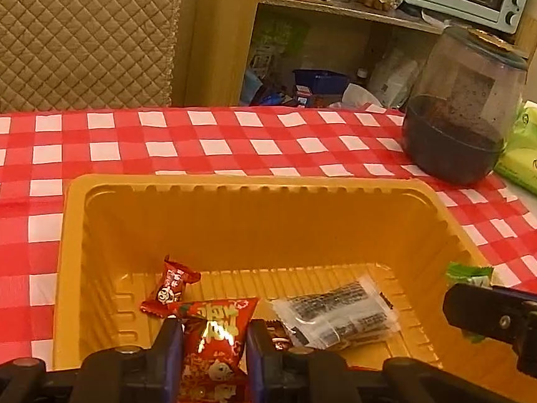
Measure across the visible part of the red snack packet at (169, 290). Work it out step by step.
Actual size ~ 3.7 cm
Edges: (155, 315), (184, 266)
Apparent size = sqrt((184 - 155)**2 + (315 - 266)**2) = 57 px
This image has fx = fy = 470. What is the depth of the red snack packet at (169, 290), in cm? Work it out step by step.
Distance = focal length * actual size / apparent size = 470 * 3.7 / 57 = 30.5 cm
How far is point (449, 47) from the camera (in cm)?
42.0
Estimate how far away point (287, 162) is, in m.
0.455
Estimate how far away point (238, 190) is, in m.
0.306
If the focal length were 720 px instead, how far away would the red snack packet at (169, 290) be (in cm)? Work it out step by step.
Distance = focal length * actual size / apparent size = 720 * 3.7 / 57 = 46.7 cm
